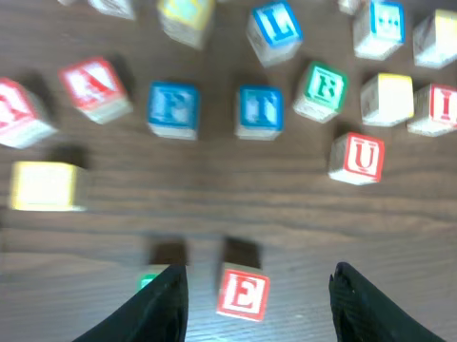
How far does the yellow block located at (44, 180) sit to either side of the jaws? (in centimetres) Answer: left by 13.2cm
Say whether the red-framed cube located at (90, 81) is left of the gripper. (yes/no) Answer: yes
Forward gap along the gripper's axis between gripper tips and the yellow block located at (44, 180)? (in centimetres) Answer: 9.7cm
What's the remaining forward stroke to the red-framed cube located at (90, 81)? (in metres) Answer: 0.137m
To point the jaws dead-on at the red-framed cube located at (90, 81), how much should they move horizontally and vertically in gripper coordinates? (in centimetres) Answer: left by 10.9cm, up by 3.6cm
